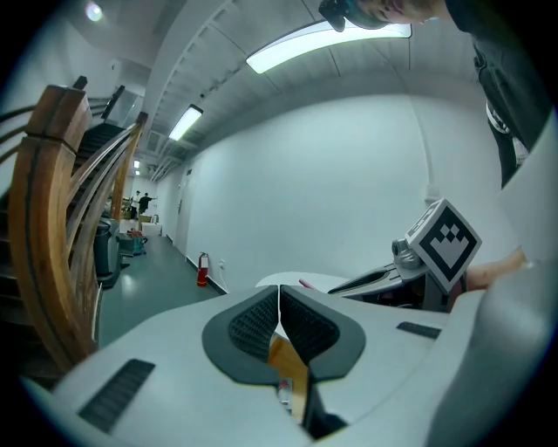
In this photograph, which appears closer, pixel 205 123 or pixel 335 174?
pixel 335 174

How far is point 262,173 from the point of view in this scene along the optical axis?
1.286 meters

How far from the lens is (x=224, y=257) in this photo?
1511 mm

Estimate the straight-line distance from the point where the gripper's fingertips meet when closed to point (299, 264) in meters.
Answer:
0.915

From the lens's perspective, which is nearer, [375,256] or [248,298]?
[248,298]

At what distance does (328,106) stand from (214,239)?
1.983m

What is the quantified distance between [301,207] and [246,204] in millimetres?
631

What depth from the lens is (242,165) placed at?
149.1cm

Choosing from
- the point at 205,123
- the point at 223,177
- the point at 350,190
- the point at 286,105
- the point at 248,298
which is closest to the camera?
the point at 248,298

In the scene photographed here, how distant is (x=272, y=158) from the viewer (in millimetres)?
1235

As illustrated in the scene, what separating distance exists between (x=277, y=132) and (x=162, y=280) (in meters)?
2.409

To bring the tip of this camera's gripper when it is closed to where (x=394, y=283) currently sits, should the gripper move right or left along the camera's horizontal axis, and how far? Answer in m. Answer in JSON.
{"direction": "right", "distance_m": 0.120}

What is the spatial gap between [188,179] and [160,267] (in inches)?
76.94

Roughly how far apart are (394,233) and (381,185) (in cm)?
30.9

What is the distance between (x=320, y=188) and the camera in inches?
36.82

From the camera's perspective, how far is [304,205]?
0.993 meters

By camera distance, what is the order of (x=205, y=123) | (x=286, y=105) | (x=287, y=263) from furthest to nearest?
(x=205, y=123) → (x=286, y=105) → (x=287, y=263)

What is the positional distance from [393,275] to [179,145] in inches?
158.99

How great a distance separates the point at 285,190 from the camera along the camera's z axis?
3.633ft

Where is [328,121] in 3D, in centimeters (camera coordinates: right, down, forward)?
(43.3, -84.2, 93.5)

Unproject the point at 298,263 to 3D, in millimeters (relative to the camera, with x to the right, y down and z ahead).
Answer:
(160, 327, 971)

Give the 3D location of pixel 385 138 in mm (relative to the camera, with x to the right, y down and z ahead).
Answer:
(754, -571, 678)

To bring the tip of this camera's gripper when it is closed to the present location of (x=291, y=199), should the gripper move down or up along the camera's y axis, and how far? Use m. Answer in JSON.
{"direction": "up", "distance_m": 0.223}

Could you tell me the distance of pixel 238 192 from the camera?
4.826 ft

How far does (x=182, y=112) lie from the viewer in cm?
162.7

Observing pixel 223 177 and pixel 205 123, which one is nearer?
pixel 223 177

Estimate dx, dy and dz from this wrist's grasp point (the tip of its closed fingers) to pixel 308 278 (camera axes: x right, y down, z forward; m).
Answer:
(0.161, 0.271, 0.575)
